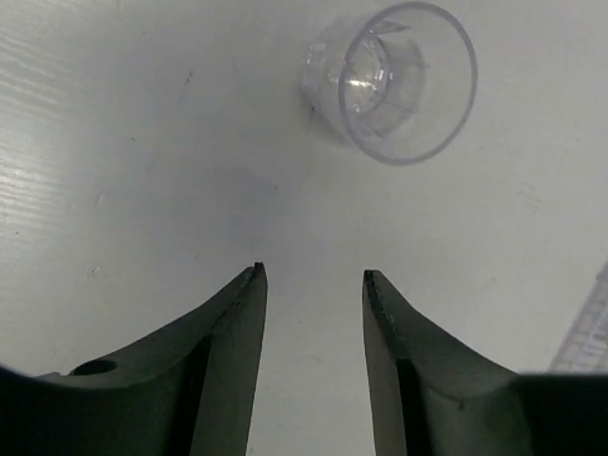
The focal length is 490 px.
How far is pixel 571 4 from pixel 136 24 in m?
0.252

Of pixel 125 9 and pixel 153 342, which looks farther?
pixel 125 9

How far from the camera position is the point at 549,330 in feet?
1.284

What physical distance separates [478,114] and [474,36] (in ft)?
0.150

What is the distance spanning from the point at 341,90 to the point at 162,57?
0.272 feet

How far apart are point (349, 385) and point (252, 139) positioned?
0.603 feet

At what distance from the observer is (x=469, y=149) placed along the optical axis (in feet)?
0.984

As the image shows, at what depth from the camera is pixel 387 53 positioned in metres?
0.259

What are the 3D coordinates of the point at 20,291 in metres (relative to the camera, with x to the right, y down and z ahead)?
(-0.136, 0.030, 0.242)

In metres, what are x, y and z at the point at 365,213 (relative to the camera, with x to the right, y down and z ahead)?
(0.037, -0.009, 0.291)

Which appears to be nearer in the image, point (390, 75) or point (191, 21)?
point (191, 21)

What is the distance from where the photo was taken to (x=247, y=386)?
4.91 inches

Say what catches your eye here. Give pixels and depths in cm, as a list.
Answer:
- bench [85,68]: 21.7 cm

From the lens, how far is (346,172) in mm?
277

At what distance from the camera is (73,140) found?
0.740 ft

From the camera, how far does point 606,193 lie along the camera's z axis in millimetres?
357

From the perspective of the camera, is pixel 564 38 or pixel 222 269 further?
pixel 564 38

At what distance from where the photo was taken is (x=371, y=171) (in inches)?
11.09
